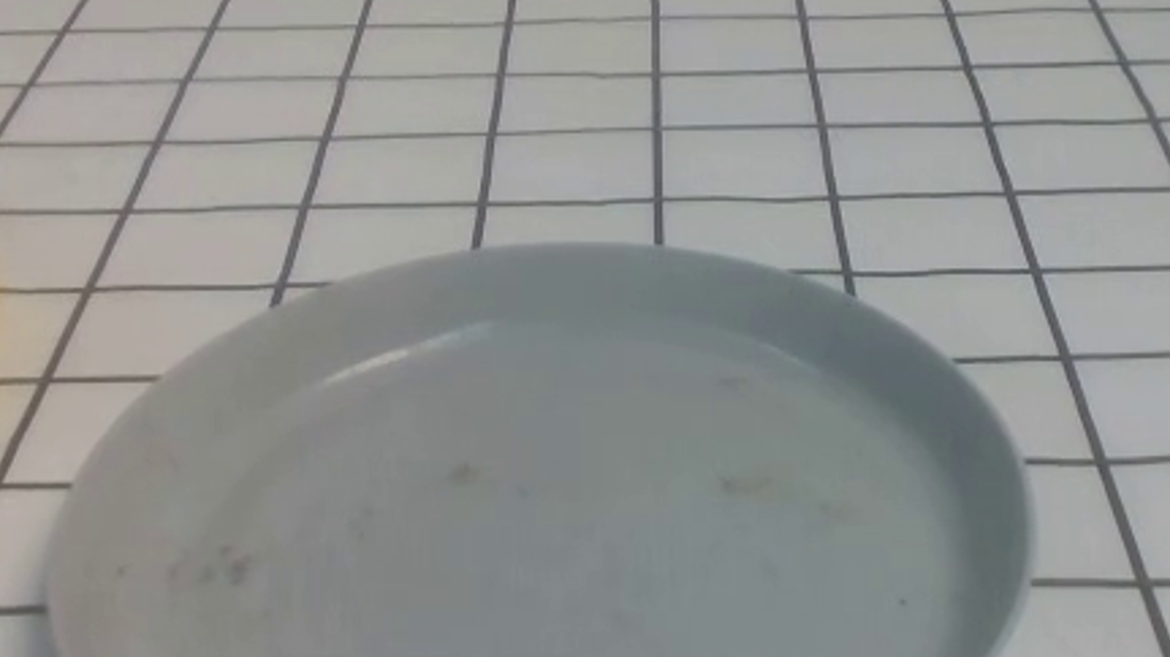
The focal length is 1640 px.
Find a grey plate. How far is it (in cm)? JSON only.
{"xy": [536, 549], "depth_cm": 34.5}
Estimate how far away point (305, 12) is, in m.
0.555
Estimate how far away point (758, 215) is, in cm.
45.3
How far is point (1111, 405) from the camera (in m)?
0.387
